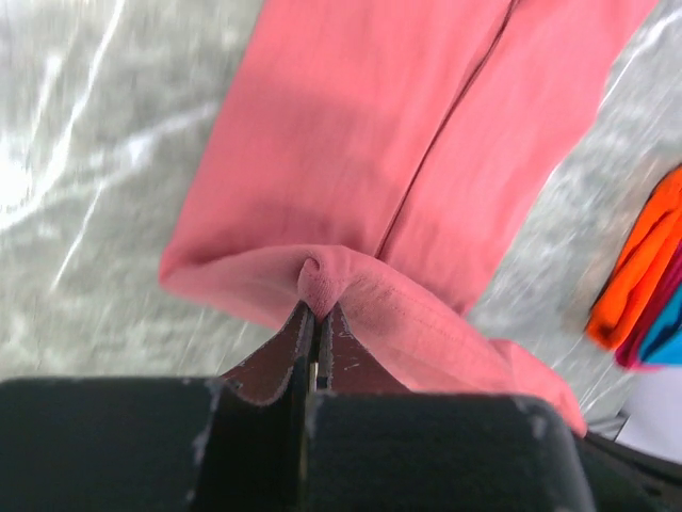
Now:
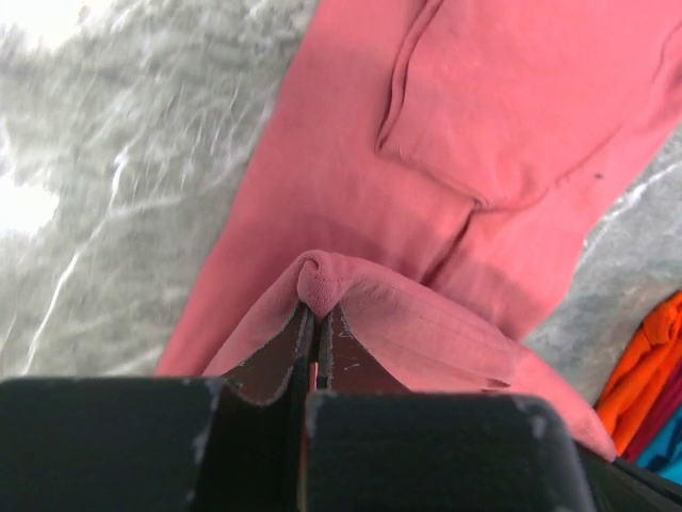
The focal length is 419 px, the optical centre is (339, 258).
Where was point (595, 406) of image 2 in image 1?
[605, 285]
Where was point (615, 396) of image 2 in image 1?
[626, 269]
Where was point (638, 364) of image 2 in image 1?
[649, 235]
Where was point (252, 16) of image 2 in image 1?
out of view
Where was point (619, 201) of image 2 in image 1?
[640, 36]
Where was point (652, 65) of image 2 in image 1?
out of view
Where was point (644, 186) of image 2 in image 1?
[664, 23]
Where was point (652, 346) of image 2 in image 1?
[662, 214]
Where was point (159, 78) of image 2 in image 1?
out of view
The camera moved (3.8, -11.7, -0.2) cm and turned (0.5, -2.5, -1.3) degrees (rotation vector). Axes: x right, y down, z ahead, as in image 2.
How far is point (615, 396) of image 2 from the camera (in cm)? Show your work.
Same point in image 1: (626, 269)
Lens distortion: small
Without the rotation = (626, 269) rotated by (-0.5, 2.5, 1.3) degrees = (653, 280)
Shift in y = 280 - 396 = -116 px
Pixels from centre = 280 - 258 = 22 px
Depth = (focal length * move down - pixels from centre * move ahead) / shift = (419 * (-11.7) - 22 * (-0.2)) / (-116) = (-4902.3 - (-4.4)) / (-116) = -4897.9 / (-116) = 42.2 cm
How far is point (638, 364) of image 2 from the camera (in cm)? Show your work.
Same point in image 1: (649, 235)
Lens distortion: small
Without the rotation = (649, 235) rotated by (-0.5, 2.5, 1.3) degrees = (679, 245)
Shift in y = 245 - 364 = -119 px
Pixels from centre = 245 - 258 = -13 px
Depth = (focal length * move down - pixels from centre * move ahead) / shift = (419 * (-11.7) - (-13) * (-0.2)) / (-119) = (-4902.3 - 2.6) / (-119) = -4904.9 / (-119) = 41.2 cm
